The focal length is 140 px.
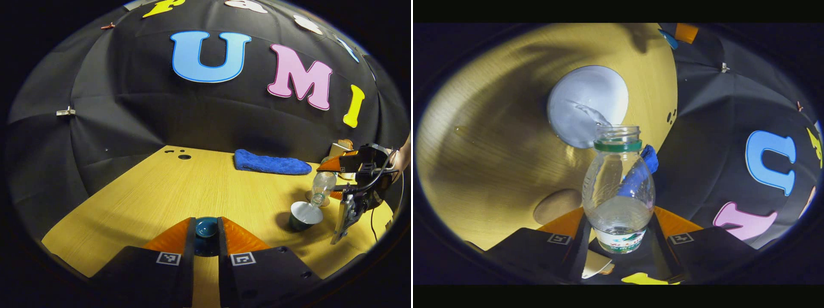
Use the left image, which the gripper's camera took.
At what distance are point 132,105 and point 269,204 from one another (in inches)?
27.20

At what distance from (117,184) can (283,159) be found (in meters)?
0.70

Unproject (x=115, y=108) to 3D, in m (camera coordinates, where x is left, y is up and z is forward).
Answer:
(0.416, 0.245, 0.513)

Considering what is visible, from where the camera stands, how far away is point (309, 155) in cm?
62.3

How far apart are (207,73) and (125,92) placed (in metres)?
0.38

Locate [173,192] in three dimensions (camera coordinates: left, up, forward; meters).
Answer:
(0.079, -0.107, 0.325)

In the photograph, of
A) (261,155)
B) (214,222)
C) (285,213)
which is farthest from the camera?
(261,155)

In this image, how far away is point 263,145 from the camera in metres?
0.64

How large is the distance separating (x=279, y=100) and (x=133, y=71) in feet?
2.22

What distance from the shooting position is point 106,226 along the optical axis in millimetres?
164

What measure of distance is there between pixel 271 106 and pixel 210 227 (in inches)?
23.54

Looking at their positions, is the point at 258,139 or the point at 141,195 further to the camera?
the point at 258,139

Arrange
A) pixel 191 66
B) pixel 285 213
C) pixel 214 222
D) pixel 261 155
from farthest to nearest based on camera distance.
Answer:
pixel 261 155 > pixel 191 66 > pixel 285 213 > pixel 214 222

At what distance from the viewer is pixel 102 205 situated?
8.48 inches

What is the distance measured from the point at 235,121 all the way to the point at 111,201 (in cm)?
56.7

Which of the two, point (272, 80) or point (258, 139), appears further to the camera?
point (258, 139)

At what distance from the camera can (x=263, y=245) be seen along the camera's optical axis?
0.07m

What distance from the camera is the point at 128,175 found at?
1.205 feet

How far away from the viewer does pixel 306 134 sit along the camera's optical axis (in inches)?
22.35

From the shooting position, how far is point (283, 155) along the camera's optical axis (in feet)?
2.14

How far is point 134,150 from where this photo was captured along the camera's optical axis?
63.9 centimetres

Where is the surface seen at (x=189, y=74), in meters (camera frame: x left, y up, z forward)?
(0.063, 0.362, 0.470)

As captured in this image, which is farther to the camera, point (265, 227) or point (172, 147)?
point (172, 147)
